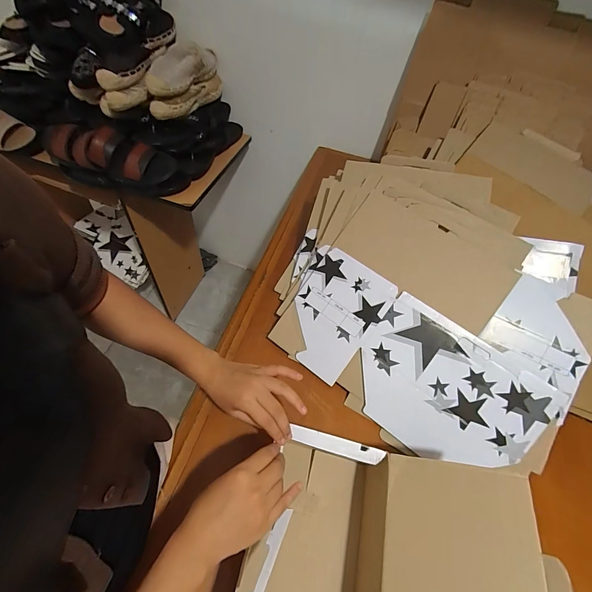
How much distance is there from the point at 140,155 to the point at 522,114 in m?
0.88

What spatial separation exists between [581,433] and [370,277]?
442 mm

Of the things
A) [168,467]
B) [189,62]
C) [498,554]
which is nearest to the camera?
[498,554]

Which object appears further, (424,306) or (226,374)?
(424,306)

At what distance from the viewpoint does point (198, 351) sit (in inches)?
16.58

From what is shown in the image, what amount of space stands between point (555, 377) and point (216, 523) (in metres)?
0.49

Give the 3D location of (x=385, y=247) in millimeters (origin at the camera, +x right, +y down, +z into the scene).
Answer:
(163, -87, 575)

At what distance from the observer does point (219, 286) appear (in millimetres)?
1496

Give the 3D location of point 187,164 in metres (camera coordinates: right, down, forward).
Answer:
(-0.284, -0.346, 0.834)

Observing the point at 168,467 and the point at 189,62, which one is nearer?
the point at 168,467

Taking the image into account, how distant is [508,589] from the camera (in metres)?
0.30

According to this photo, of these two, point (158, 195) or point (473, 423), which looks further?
point (158, 195)

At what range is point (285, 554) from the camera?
409 mm

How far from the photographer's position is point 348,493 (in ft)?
1.52

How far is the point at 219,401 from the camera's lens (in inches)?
15.92

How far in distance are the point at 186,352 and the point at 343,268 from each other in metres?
0.29

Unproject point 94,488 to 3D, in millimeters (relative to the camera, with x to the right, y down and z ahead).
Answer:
(-152, 146, 240)

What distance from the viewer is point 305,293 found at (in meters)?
0.57

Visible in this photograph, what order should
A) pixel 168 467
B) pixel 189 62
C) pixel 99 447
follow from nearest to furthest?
pixel 99 447 → pixel 168 467 → pixel 189 62

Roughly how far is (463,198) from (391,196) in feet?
0.41

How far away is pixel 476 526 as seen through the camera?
333 millimetres

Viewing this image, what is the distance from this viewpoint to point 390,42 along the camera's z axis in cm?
77.3

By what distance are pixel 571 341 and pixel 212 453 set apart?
0.56 m
